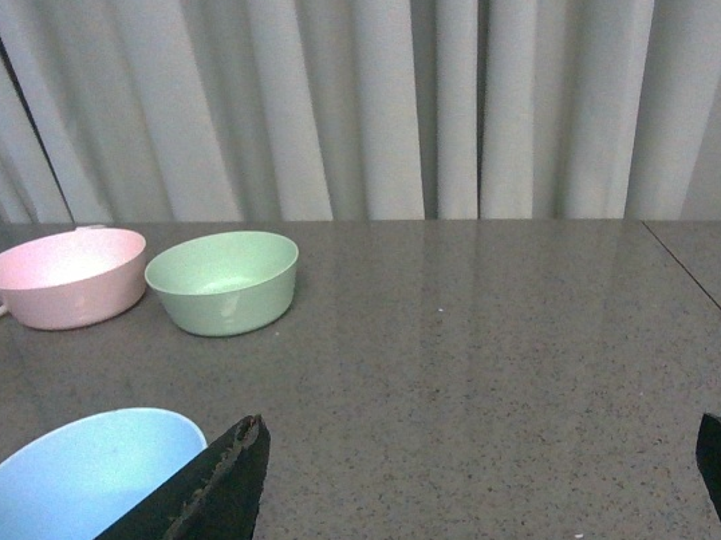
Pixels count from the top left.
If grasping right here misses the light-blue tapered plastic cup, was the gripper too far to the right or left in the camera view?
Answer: right
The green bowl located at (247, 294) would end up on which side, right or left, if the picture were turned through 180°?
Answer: right
